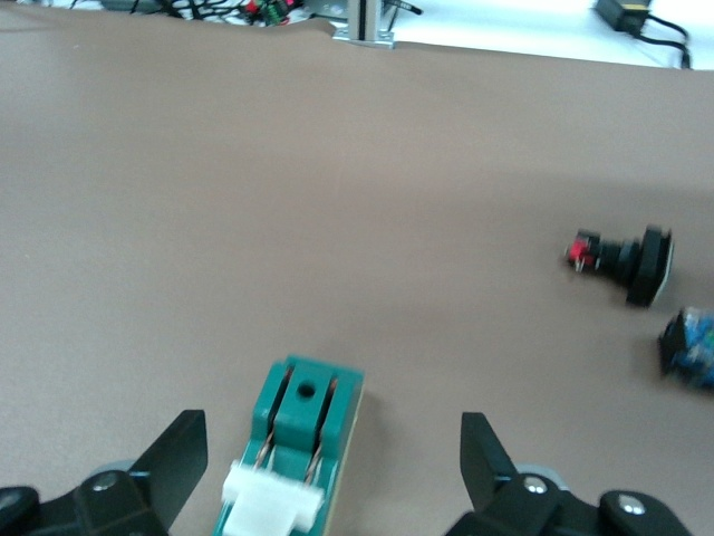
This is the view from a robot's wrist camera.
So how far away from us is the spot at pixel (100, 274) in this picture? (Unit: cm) 30.2 cm
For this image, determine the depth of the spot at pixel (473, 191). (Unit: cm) 37.8 cm
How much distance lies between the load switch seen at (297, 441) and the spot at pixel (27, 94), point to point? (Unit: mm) 503 mm
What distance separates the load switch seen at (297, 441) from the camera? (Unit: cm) 19.3 cm
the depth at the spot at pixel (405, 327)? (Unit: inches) 11.1 in
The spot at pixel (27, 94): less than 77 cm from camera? Yes
